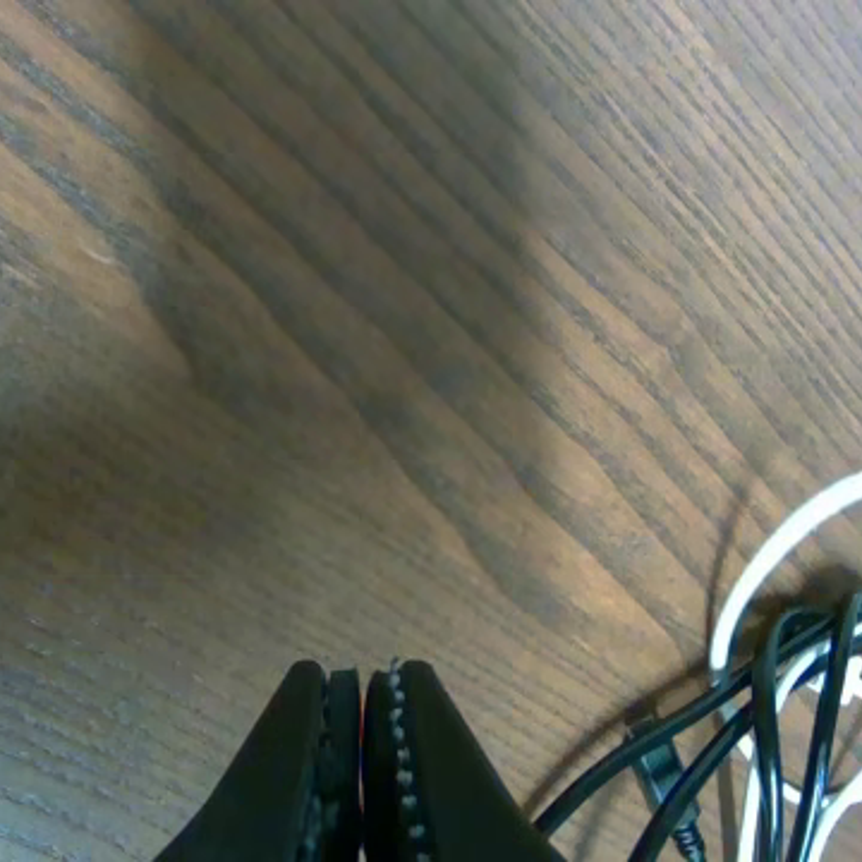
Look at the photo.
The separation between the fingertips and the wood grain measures 2.9 in.
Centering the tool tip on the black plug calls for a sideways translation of 2.8 in to the right.
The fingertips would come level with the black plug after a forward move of 2.4 in.
